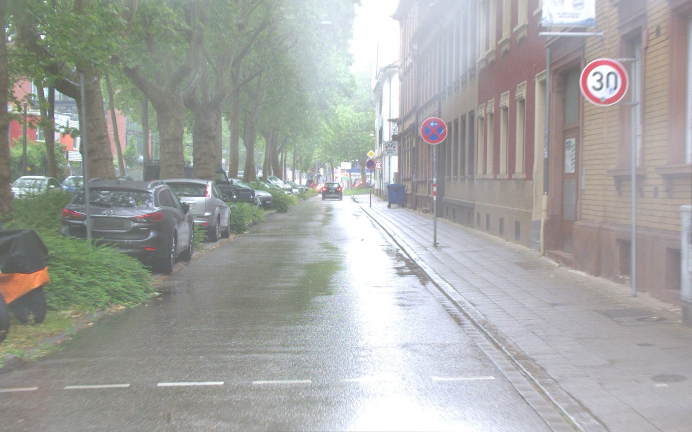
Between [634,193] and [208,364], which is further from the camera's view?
[634,193]

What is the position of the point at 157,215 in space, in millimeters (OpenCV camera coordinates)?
(-2910, 66, 19330)

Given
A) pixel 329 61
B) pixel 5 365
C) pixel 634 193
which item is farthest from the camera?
pixel 329 61

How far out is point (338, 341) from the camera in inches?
495

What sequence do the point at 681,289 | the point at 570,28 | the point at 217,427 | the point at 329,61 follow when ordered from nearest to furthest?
1. the point at 217,427
2. the point at 681,289
3. the point at 570,28
4. the point at 329,61

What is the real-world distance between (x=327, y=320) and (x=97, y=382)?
176 inches

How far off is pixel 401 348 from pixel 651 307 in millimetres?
4516

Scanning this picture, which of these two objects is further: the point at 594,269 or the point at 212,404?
the point at 594,269

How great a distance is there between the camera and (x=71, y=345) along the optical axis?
1249 cm

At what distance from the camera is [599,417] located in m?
8.44

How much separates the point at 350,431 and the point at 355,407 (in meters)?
0.82

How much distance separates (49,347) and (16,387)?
186 cm

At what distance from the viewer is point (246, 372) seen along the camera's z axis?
10.4 meters

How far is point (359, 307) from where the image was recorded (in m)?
15.6

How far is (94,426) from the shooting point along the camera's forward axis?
819 centimetres

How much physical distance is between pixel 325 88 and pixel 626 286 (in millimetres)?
59339

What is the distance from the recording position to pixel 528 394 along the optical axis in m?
9.46

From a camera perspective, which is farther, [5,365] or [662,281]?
[662,281]

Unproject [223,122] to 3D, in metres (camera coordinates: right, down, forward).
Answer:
(-4.33, -3.17, 44.44)

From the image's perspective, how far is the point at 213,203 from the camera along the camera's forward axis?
2900cm

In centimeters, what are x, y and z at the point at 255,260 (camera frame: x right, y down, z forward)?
(-168, 93, 2355)

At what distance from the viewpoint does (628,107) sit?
15336 millimetres

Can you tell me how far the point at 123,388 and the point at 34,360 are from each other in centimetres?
172
